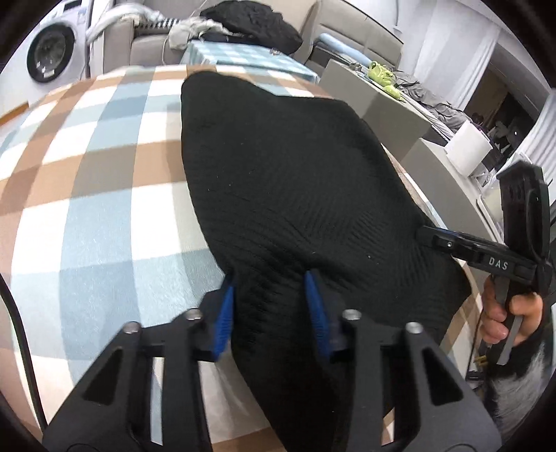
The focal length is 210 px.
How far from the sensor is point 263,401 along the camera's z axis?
9.5 cm

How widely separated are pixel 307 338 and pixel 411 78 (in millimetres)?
2685

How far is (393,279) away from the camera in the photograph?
161 millimetres

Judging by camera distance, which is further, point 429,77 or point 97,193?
point 429,77

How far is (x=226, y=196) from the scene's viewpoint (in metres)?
0.144

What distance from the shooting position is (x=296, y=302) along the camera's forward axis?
0.116 metres

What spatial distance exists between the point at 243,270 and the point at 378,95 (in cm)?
79.9

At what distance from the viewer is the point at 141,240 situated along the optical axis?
145 millimetres

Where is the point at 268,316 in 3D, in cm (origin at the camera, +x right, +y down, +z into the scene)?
(-0.3, 5.3, 11.0)

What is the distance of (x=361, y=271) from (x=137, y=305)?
0.550ft

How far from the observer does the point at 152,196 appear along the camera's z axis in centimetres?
17.0

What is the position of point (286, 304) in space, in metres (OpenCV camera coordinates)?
(0.007, 0.047, 0.115)

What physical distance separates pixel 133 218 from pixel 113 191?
42 mm

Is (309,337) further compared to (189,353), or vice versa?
(309,337)

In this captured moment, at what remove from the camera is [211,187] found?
0.481 ft

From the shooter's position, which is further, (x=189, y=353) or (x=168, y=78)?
(x=168, y=78)

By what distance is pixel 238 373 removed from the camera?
0.372 ft
